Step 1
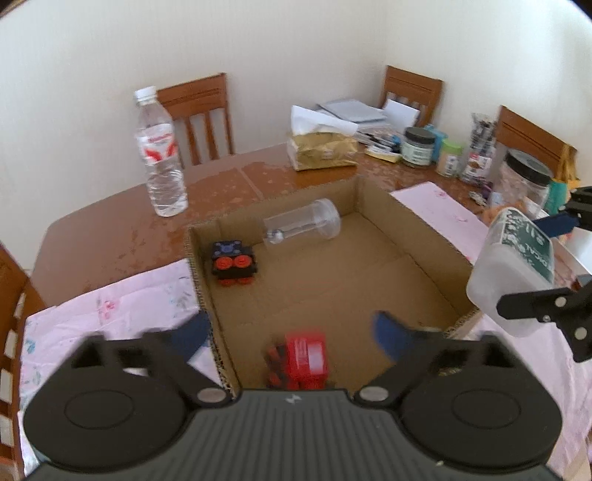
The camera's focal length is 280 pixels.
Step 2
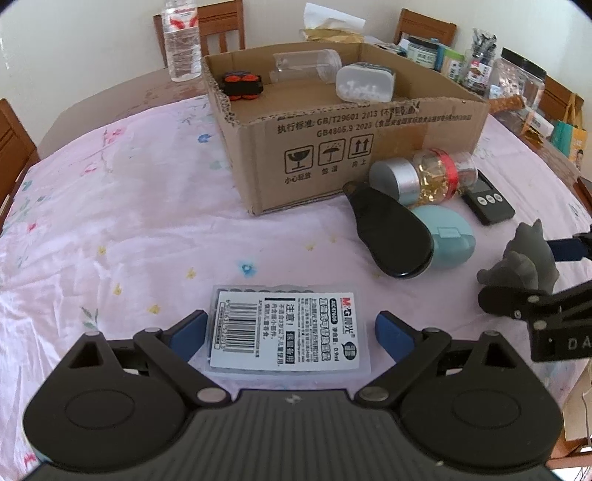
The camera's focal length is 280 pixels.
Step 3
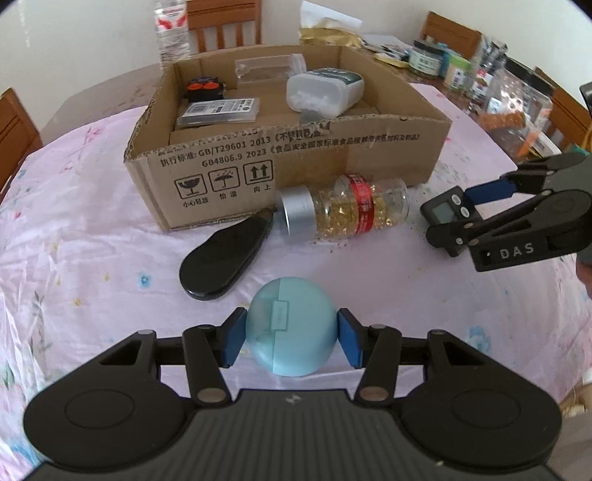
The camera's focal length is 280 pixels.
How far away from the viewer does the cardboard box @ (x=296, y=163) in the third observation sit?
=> about 18.5cm
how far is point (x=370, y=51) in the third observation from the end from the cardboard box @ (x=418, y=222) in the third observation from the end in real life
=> about 140.8cm
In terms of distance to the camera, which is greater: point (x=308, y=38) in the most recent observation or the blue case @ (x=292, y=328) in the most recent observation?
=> point (x=308, y=38) in the most recent observation
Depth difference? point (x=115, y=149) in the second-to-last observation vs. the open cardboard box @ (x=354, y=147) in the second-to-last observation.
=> about 8.3cm
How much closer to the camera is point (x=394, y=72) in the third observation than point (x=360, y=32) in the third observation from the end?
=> 63.2cm
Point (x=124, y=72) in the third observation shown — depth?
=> about 88.8cm
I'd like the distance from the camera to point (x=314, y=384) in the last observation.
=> about 14.8cm
